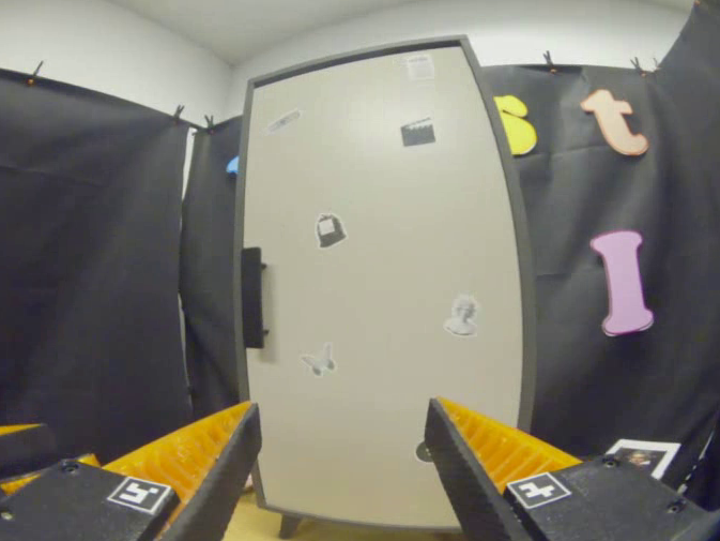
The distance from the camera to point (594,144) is 76.5 centimeters.
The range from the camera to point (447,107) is 39.3 centimeters.
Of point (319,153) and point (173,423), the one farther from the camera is point (173,423).
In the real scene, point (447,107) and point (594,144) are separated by 70.2 centimeters, point to point.
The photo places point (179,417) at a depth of 101.5 centimeters.
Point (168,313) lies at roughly 108.0 centimeters from the camera.
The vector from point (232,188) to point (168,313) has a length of 56.9 centimeters.
